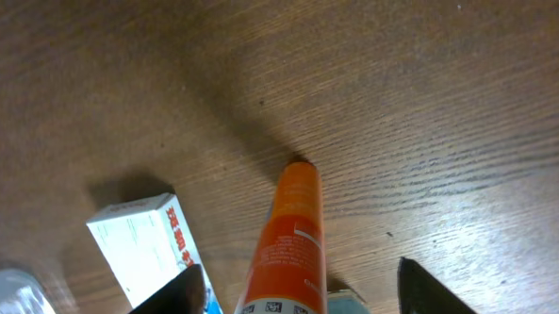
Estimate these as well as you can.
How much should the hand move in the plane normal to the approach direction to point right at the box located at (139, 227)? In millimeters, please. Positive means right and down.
-93, 41
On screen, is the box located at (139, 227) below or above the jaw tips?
above
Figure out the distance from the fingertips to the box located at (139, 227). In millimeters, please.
132
